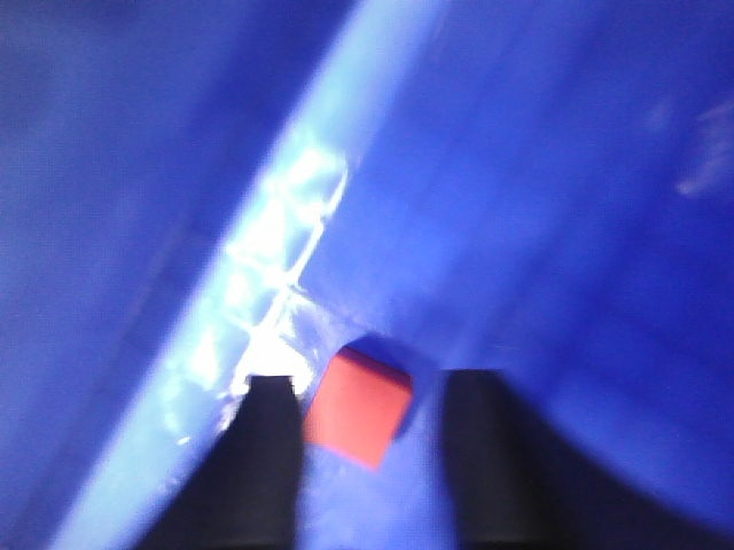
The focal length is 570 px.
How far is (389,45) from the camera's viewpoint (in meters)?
0.275

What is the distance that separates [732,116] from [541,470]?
242 millimetres

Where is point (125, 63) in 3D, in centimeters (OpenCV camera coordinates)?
(-6.7, -5.4, 15.9)

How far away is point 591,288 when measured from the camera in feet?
0.860

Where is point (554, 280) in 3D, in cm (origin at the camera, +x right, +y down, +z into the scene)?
(8.7, 1.1, 26.3)

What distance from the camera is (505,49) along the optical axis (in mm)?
271

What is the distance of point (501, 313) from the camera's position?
10.37 inches

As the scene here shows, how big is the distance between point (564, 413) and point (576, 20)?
183 millimetres

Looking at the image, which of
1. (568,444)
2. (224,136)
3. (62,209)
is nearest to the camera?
(568,444)

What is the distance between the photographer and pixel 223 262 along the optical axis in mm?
263

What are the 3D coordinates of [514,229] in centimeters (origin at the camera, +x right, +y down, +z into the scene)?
(7.0, -1.3, 26.7)

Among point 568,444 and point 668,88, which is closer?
point 568,444

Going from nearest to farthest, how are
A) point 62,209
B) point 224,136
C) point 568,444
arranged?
point 568,444 → point 62,209 → point 224,136

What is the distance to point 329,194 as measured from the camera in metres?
0.271

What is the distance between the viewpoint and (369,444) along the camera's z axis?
23.8 centimetres

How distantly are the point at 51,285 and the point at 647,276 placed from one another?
243mm

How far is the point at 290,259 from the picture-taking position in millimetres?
268

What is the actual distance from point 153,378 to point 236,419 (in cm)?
18.2

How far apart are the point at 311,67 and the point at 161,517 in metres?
0.212

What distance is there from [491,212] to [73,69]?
18.4cm

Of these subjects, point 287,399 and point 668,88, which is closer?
point 287,399

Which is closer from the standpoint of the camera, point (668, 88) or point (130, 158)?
point (130, 158)

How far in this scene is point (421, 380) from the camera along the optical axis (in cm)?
26.2
